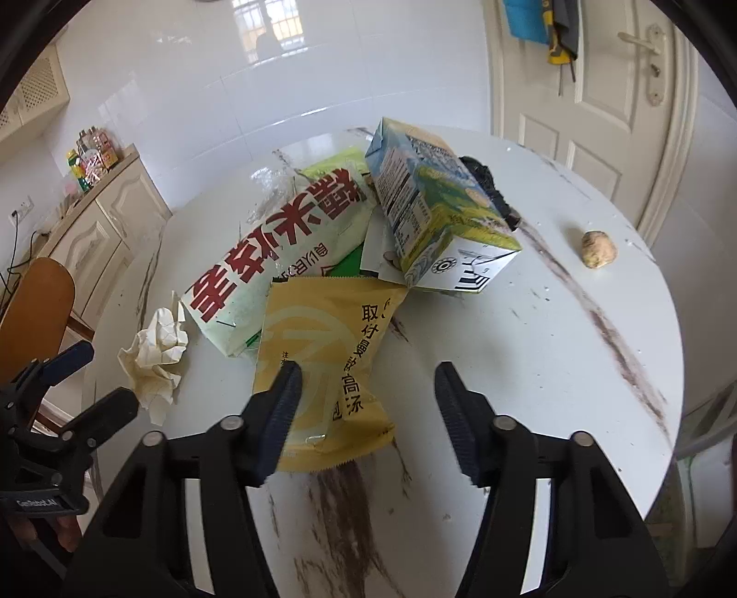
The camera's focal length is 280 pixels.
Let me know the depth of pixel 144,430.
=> about 13.5 centimetres
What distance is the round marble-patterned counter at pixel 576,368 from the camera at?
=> about 11.3 centimetres
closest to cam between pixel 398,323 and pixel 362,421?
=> pixel 362,421
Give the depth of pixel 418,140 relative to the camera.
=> about 14.6 centimetres
